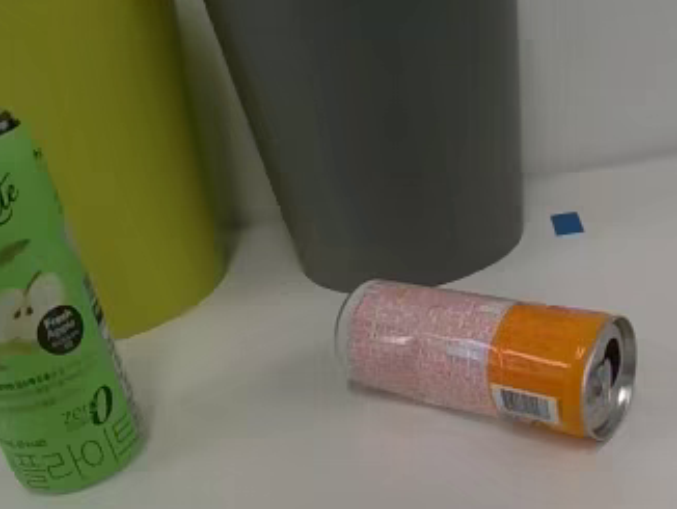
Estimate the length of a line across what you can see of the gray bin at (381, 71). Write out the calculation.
Physical span: about 16.5 cm
Edges: (248, 114), (519, 60)
Span in pixels = sqrt((519 - 248)^2 + (114 - 60)^2) = 276 px
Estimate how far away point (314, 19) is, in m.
0.421
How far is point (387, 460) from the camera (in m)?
0.359
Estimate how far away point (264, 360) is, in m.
0.458
